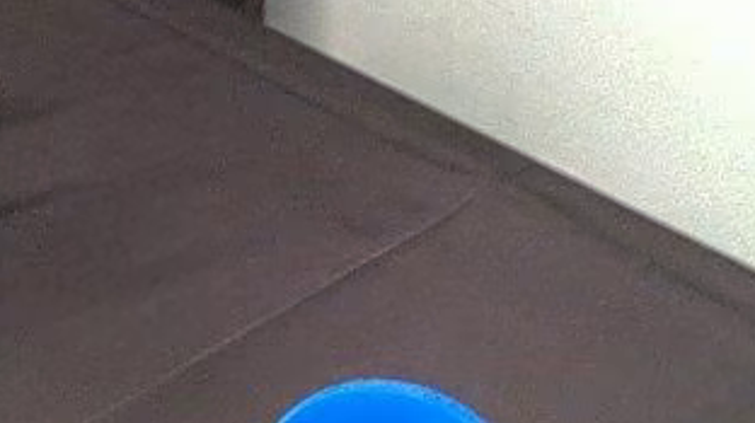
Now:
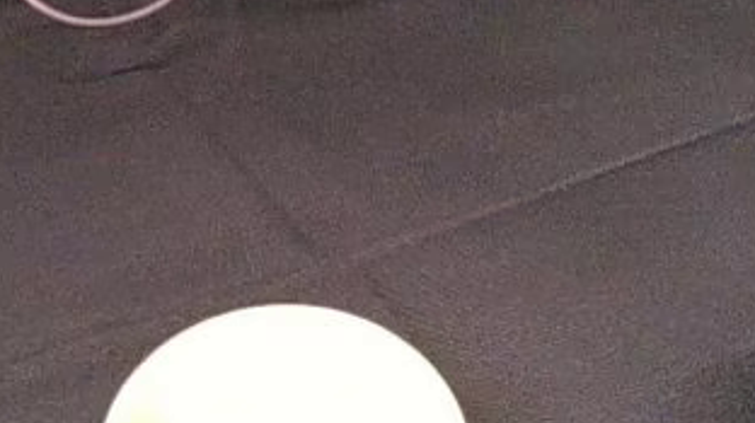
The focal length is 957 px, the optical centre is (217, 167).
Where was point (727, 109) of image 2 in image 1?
[317, 273]
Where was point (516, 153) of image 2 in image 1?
[139, 346]
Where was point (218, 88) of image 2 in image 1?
out of view
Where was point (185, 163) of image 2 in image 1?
out of view
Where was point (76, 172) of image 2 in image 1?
out of view
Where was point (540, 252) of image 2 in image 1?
out of view
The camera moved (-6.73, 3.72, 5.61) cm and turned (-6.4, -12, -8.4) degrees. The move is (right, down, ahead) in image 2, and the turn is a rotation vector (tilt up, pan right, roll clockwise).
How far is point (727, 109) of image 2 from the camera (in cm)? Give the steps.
Same point in image 1: (317, 273)
Lens distortion: small
Without the rotation = (317, 273) rotated by (6.4, 12, 8.4) degrees = (516, 197)
Disparity in x = 516 − 727 = -211 px
Pixels from centre = 516 − 217 = 299 px
Depth = (focal length × move right − pixels from centre × move ahead) ÷ disparity = (957 × (-6.73) − 299 × 5.61) ÷ (-211) = (-6440.61 − 1677.39) ÷ (-211) = -8118 ÷ (-211) = 38.5 cm
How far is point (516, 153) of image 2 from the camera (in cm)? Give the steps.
Same point in image 1: (139, 346)
Lens distortion: small
Without the rotation = (139, 346) rotated by (6.4, 12, 8.4) degrees = (322, 239)
Disparity in x = 322 − 516 = -194 px
Pixels from centre = 322 − 217 = 105 px
Depth = (focal length × move right − pixels from centre × move ahead) ÷ disparity = (957 × (-6.73) − 105 × 5.61) ÷ (-194) = (-6440.61 − 589.05) ÷ (-194) = -7029.66 ÷ (-194) = 36.2 cm
